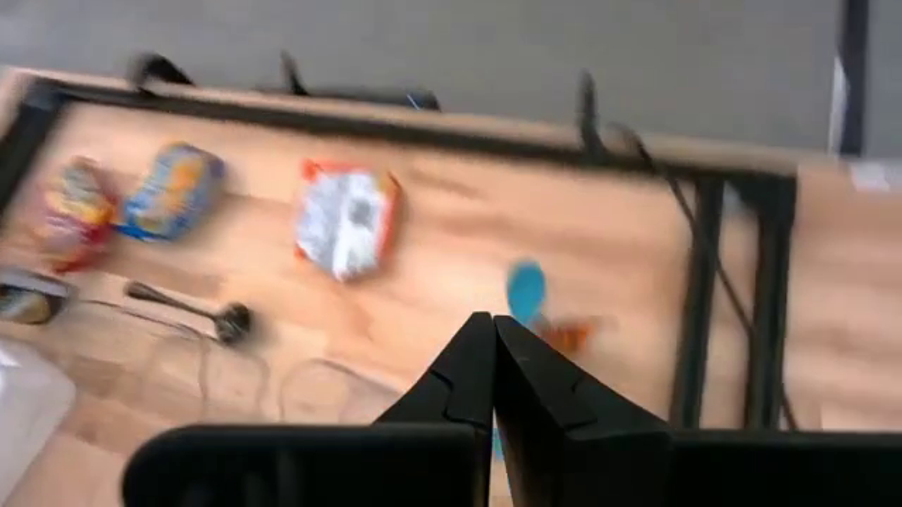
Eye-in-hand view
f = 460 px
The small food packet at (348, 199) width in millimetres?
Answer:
approx. 104 millimetres
